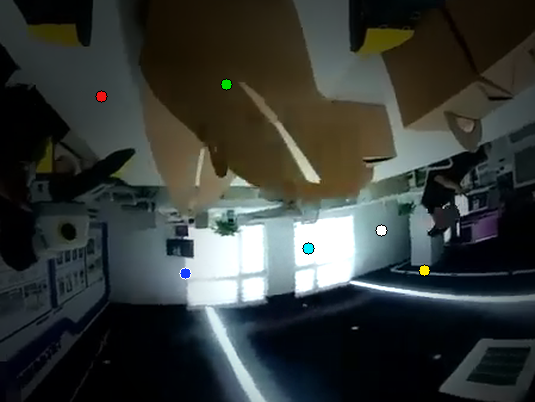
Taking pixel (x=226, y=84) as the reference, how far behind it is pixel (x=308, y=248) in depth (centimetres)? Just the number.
507
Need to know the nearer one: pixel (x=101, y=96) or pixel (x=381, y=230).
pixel (x=101, y=96)
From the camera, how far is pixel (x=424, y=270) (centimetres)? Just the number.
499
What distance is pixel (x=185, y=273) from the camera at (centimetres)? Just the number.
440
